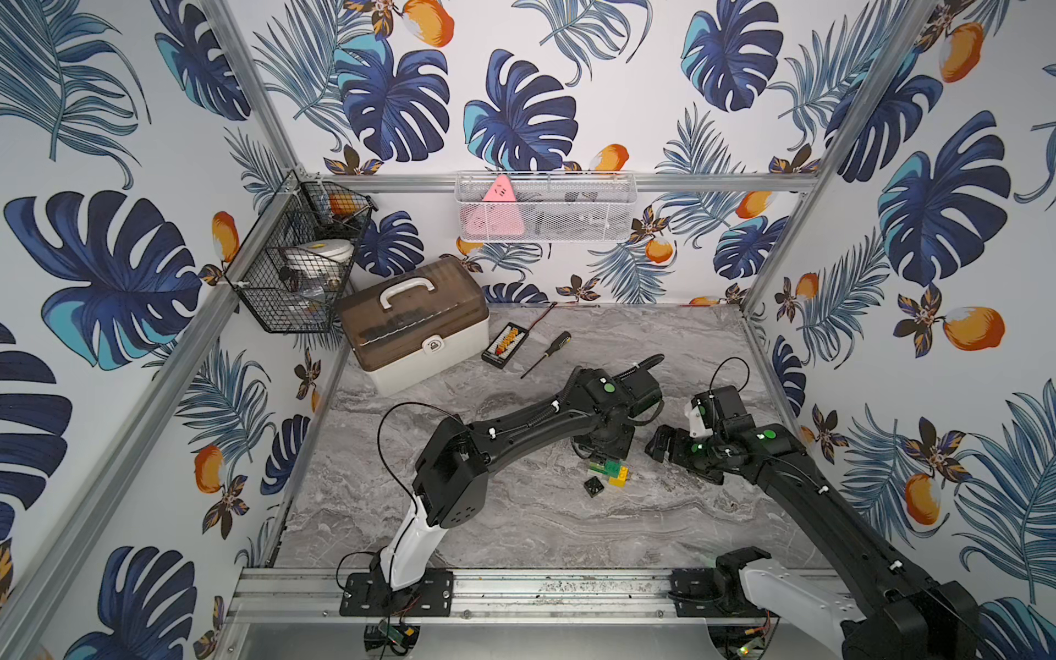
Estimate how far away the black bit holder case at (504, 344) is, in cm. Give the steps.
Endpoints: (490, 363), (518, 324)
Physical size: about 13.7 cm
Apparent size = sqrt((518 - 490)^2 + (363 - 324)^2) = 48 px
Focal length: about 410 px
Depth = focal length * physical size / apparent size = 410 * 13.7 / 48 = 117.0 cm
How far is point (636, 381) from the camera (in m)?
0.66
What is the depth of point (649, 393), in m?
0.66
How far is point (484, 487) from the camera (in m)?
0.49
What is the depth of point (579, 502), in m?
0.87
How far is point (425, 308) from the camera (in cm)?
95.4
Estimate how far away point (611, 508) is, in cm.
86.5
